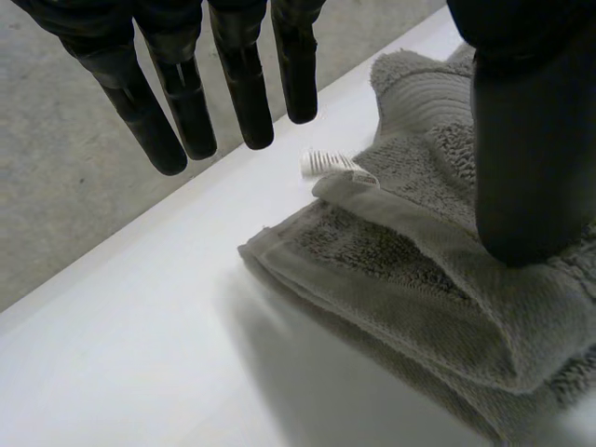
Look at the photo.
The straight-line distance between the surface at column 44, row 91 and the surface at column 156, row 299 is 44 centimetres.
The distance from the surface at column 5, row 308 to the surface at column 17, row 64 is 38 centimetres.
The z-distance from the camera to the surface at column 17, row 64 is 53 centimetres.
The surface at column 2, row 219 appears at a camera distance of 56 centimetres.
